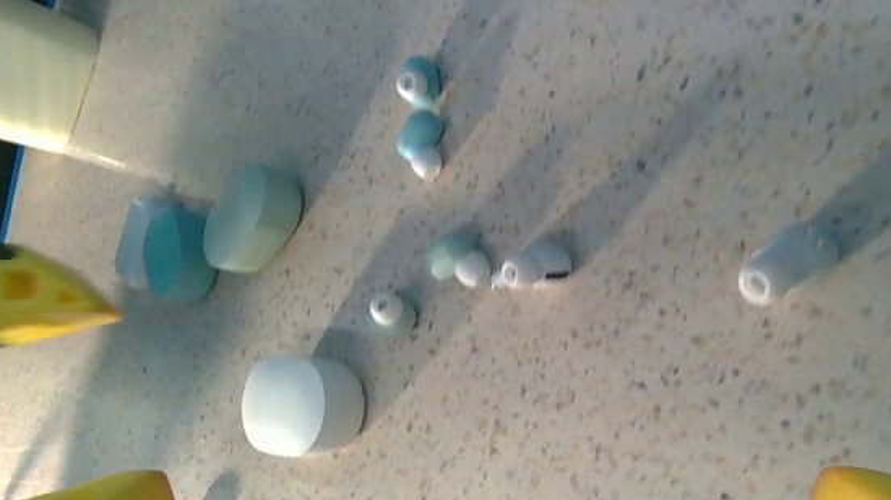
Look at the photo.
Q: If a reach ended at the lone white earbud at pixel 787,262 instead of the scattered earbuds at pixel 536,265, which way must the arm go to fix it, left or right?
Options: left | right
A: left
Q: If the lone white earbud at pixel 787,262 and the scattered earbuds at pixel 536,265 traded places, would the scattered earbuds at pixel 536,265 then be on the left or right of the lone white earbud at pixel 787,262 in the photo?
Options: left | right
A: right
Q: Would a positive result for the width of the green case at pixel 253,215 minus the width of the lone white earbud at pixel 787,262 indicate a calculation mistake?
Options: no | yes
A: no
